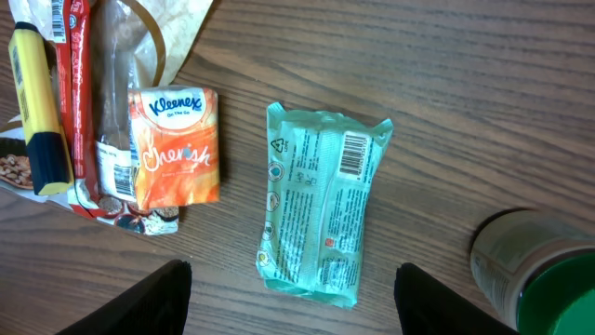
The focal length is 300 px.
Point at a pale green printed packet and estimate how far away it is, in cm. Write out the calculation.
Position in the image: (327, 150)
Opposite edges: (305, 297), (331, 113)
Size in the image = sqrt((331 - 305)**2 + (297 - 113)**2) = 186 px
Actual size ~ 12.5 cm
Depth = focal length * actual size / size in the image = 300 * 12.5 / 186 = 20.2 cm
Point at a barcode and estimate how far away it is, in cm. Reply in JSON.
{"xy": [123, 180], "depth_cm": 20.4}
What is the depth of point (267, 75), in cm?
20.6
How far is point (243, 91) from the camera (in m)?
0.211
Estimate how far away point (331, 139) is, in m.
0.186
